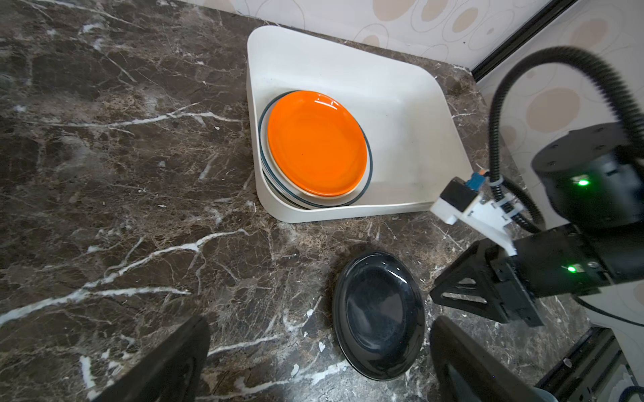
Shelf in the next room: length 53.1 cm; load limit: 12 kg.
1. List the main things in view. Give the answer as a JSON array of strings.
["white bin", "stacked plates", "dark plate", "robot arm with gripper", "marbled countertop", "patterned wall"]
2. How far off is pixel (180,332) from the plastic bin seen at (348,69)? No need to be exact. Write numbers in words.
Forty-three centimetres.
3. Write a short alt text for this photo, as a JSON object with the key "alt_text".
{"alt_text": "A robot gripper over a dark marbled counter, near a white bin of plates and another plate on the counter."}
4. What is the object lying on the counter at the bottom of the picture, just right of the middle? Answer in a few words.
A black oval plate
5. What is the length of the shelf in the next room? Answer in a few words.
53.1 cm
